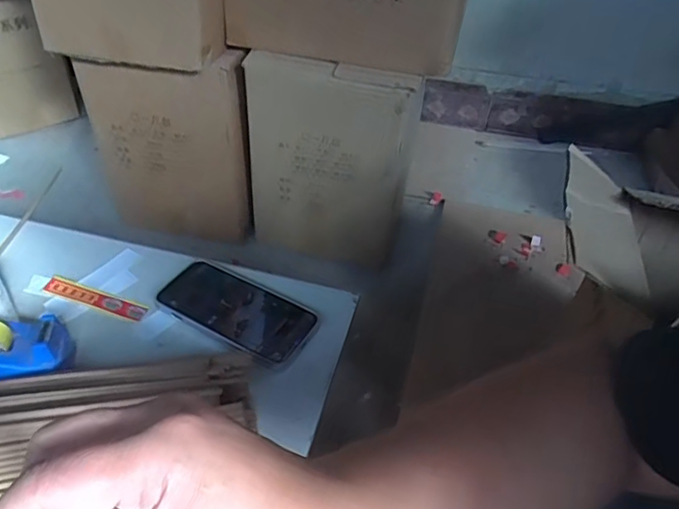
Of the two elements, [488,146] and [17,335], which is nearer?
[17,335]

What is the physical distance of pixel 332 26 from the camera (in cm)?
104.4

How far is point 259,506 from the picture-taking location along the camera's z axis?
20.0 centimetres

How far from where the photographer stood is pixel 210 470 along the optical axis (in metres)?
0.195

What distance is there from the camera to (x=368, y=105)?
3.358ft

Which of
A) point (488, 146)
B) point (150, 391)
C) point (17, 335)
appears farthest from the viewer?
point (488, 146)

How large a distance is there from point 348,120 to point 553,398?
32.30 inches

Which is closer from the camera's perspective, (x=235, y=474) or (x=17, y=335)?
(x=235, y=474)

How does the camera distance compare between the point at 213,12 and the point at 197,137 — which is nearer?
the point at 213,12

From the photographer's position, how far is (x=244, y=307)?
22.14 inches

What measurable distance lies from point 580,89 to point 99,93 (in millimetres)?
1236

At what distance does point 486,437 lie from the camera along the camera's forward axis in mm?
305

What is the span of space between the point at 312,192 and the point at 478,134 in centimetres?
71.8

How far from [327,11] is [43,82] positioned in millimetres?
957

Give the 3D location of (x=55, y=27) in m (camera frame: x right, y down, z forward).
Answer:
(-0.513, -0.410, 1.015)

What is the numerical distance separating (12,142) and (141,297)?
4.279ft

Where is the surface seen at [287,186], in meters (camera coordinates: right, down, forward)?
(-0.108, -0.140, 1.168)

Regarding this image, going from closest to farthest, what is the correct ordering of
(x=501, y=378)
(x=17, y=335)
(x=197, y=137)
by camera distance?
(x=501, y=378)
(x=17, y=335)
(x=197, y=137)

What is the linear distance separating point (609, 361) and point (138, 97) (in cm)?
100.1

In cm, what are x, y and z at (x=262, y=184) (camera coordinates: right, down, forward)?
(-16.1, -14.6, 118.1)

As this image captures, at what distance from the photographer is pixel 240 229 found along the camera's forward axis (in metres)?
1.256

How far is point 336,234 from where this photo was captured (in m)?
1.225

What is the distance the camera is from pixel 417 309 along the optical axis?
120.5cm
